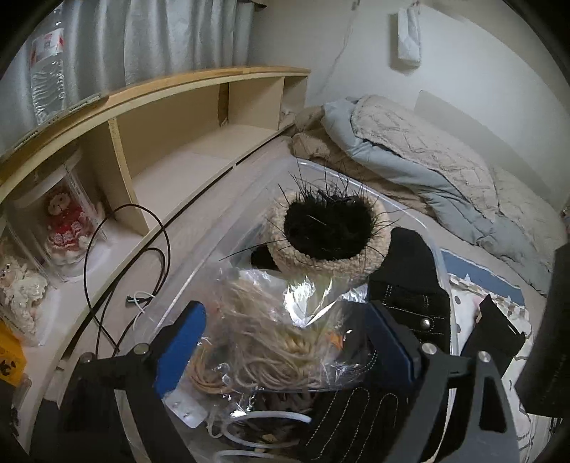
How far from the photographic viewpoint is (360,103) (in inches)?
27.56

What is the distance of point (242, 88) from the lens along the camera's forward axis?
0.741 meters

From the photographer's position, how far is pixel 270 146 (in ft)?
2.589

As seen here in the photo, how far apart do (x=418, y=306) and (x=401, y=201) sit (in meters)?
0.615

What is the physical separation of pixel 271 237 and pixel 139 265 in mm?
308

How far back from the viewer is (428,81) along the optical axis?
2.177ft

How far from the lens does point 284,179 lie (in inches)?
24.99

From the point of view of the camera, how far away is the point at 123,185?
291 mm

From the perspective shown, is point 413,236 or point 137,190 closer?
point 413,236

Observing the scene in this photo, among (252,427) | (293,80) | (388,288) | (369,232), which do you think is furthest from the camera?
(293,80)

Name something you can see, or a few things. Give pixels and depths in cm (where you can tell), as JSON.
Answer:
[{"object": "clear plastic bin", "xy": [410, 210]}, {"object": "black cable", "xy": [125, 271]}, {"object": "folded quilt", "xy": [428, 150], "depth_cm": 60.8}, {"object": "black glove", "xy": [356, 420], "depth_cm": 12.5}]

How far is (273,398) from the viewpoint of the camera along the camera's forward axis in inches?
5.72

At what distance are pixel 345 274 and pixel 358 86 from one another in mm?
1084

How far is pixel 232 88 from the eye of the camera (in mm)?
752

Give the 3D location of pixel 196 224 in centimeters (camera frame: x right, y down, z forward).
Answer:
(-19.6, -4.1, 46.5)

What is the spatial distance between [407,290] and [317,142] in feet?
2.080

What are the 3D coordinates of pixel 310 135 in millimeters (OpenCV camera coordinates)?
(96, -382, 705)

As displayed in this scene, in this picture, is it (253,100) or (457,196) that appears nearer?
(457,196)
